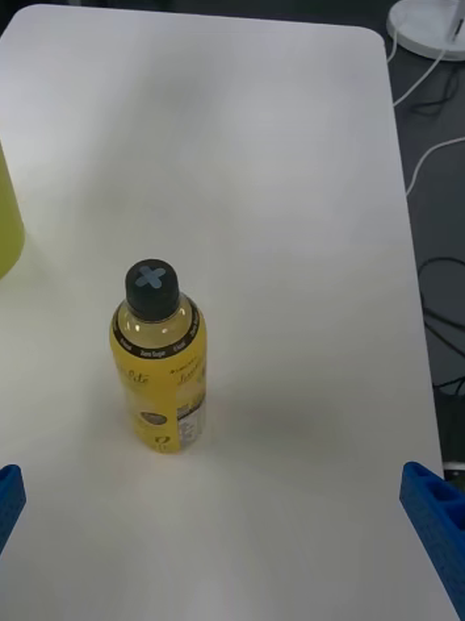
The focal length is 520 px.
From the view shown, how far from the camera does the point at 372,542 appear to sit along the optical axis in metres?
0.41

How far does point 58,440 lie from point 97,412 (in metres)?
0.04

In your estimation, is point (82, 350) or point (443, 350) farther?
point (443, 350)

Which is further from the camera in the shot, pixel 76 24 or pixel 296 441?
pixel 76 24

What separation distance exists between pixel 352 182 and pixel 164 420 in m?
0.42

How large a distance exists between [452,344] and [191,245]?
108.6cm

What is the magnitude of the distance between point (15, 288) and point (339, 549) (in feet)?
1.32

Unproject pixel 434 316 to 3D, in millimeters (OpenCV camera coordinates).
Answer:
(574, 18, 1489)

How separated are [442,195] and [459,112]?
19.43 inches

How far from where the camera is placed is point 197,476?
1.412ft

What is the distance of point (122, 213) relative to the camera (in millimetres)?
606

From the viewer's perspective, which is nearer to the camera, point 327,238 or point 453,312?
point 327,238

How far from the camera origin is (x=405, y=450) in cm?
45.3

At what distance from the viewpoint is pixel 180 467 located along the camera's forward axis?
1.424 feet

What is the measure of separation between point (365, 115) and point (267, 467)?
0.53 m

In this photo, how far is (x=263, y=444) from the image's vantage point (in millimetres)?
450

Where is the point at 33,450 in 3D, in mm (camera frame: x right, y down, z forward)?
(-172, 121, 436)

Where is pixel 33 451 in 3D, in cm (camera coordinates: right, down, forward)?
(-17.2, 12.2, 43.5)

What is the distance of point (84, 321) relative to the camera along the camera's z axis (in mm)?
516

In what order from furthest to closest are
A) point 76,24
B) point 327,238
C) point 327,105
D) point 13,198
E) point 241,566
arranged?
1. point 76,24
2. point 327,105
3. point 327,238
4. point 13,198
5. point 241,566

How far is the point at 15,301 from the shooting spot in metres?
0.53

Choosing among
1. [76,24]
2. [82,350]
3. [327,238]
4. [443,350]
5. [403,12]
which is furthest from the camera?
[403,12]

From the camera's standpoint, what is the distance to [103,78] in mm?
763
